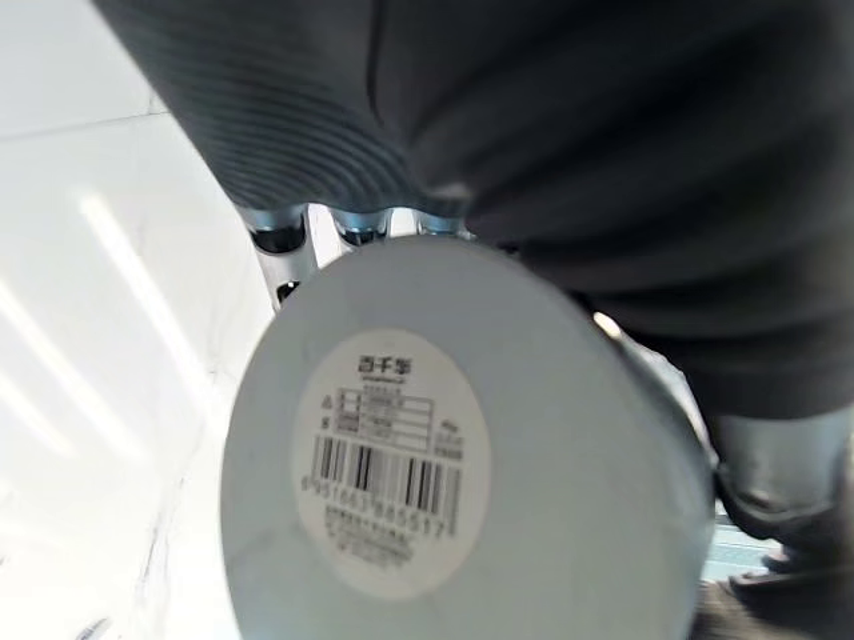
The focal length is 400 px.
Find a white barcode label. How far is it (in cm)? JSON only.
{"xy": [392, 460], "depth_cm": 7.6}
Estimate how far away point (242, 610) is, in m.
0.090
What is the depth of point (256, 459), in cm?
9.4
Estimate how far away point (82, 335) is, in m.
0.502
